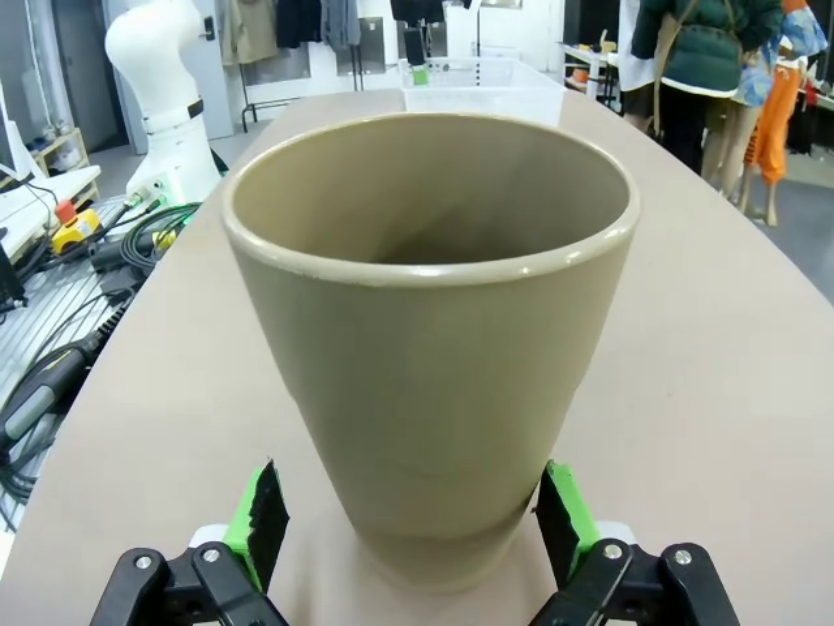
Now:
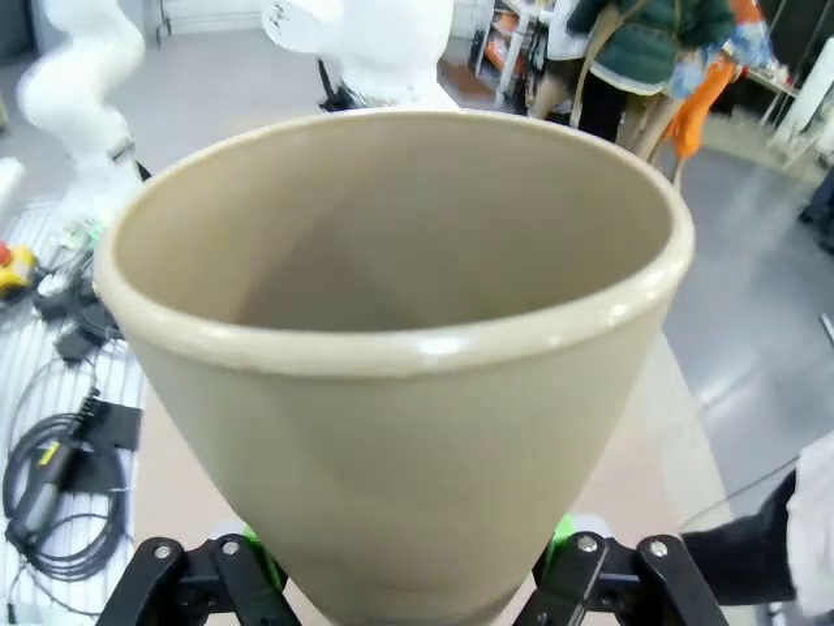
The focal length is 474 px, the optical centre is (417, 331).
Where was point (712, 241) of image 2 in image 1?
[816, 262]
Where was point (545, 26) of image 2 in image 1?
[614, 67]
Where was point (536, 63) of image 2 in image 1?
[614, 107]
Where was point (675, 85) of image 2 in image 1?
[747, 91]
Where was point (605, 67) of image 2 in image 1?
[674, 74]
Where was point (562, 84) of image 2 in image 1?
[640, 115]
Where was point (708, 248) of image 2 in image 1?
[813, 268]
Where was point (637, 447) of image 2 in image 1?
[799, 296]
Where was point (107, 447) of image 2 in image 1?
hidden
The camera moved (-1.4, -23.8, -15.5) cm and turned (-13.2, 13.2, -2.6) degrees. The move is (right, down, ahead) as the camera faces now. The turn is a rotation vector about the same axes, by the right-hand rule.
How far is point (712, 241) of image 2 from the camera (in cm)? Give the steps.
Same point in image 1: (816, 262)
Lens distortion: too large to triangulate
Depth ~ 232.8 cm
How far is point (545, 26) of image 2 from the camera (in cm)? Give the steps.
Same point in image 1: (614, 67)
Lens distortion: too large to triangulate
Depth ~ 224.4 cm
